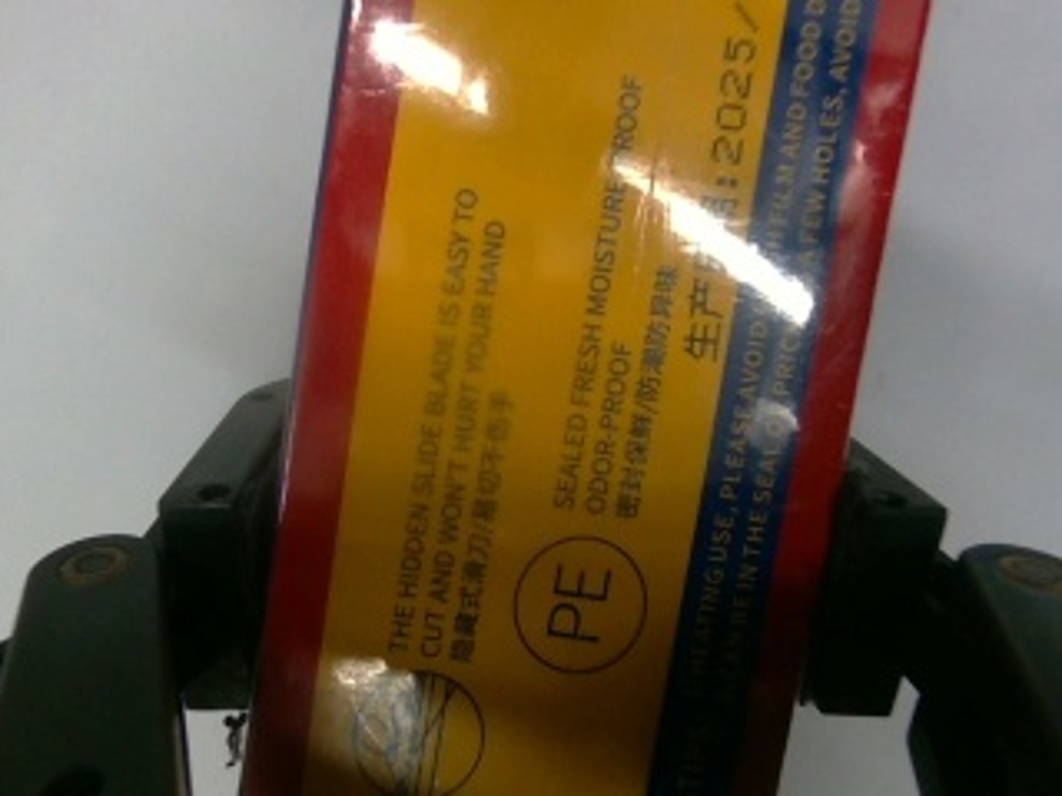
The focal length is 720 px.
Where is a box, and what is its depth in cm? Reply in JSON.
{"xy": [569, 333], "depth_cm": 6.2}
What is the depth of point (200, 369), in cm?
12.8
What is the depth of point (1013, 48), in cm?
11.3
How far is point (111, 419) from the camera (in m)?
0.13
